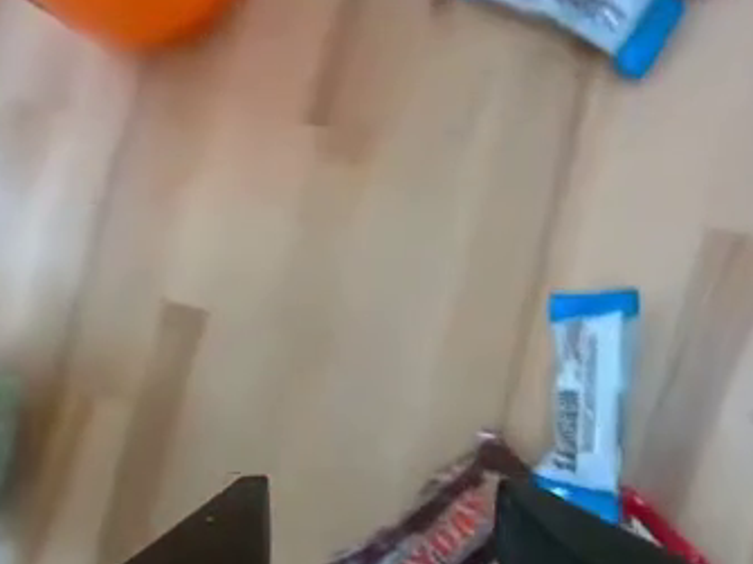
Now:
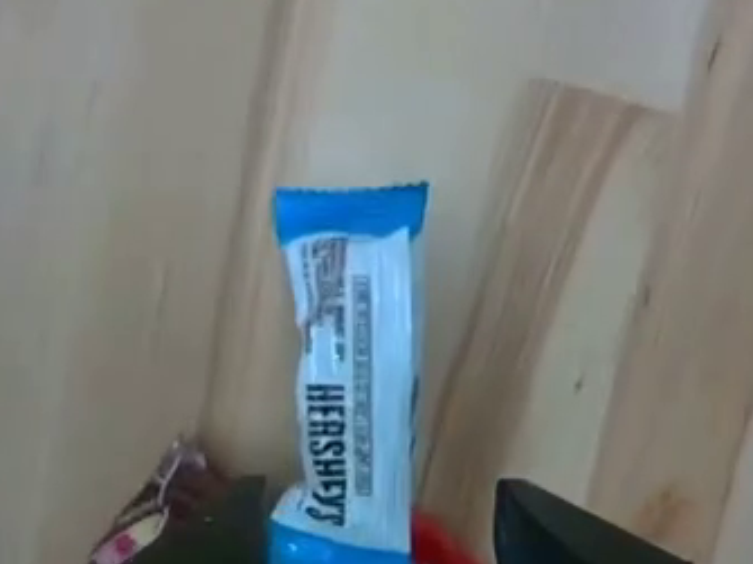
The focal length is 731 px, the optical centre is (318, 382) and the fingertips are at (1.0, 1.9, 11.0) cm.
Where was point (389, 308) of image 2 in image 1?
[608, 353]
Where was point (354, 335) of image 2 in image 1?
[586, 367]
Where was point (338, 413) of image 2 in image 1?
[575, 406]
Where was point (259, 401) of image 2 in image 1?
[536, 405]
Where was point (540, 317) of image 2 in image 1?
[722, 371]
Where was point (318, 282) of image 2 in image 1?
[567, 339]
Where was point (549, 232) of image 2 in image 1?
[727, 319]
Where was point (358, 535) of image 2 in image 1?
[585, 479]
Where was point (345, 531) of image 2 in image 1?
[577, 476]
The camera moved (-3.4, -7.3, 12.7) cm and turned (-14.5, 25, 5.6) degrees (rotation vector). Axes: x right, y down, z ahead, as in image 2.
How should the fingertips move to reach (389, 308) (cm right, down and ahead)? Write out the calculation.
Match in image 1: (608, 353)
Lens distortion: small
Corrected for the turn = (608, 353) rotated by (14.5, -25, -5.6) degrees = (266, 155)
Parallax in y = 155 - 308 = -153 px
Pixels from centre = 155 - 382 = -227 px
Depth = (focal length * move down - pixels from centre * move ahead) / parallax = (731 * (-7.3) - (-227) * 12.7) / (-153) = (-5336.3 - (-2882.9)) / (-153) = -2453.4 / (-153) = 16.0 cm
Right of the camera = (x - centre x) * depth / focal length = (389 - 318) * 16.0 / 731 = 1.6 cm
Down from the camera = (y - centre y) * depth / focal length = (308 - 382) * 16.0 / 731 = -1.6 cm
Offset = (right, down, depth) - fingertips = (1.6, -1.6, 16.0) - (1.0, 1.9, 11.0) = (0.6, -3.5, 5.0) cm
Is that point where the fingertips would close? no
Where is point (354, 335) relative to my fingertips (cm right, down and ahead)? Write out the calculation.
Match in image 1: (586, 367)
Lens distortion: small
Corrected for the turn = (586, 367) rotated by (14.5, -25, -5.6) degrees = (247, 170)
Parallax in y = 170 - 335 = -165 px
Pixels from centre = 170 - 382 = -212 px
Depth = (focal length * move down - pixels from centre * move ahead) / parallax = (731 * (-7.3) - (-212) * 12.7) / (-165) = (-5336.3 - (-2692.4)) / (-165) = -2643.9 / (-165) = 16.0 cm
Right of the camera = (x - centre x) * depth / focal length = (354 - 318) * 16.0 / 731 = 0.8 cm
Down from the camera = (y - centre y) * depth / focal length = (335 - 382) * 16.0 / 731 = -1.0 cm
Offset = (right, down, depth) - fingertips = (0.8, -1.0, 16.0) - (1.0, 1.9, 11.0) = (-0.2, -2.9, 5.0) cm
Is that point where the fingertips would close? no
